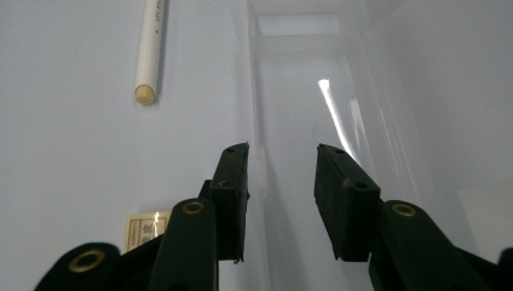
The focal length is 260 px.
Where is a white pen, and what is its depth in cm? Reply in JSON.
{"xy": [147, 73], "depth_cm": 16.4}
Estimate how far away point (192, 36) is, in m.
0.189
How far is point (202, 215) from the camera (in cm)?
6.6
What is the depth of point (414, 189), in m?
0.148
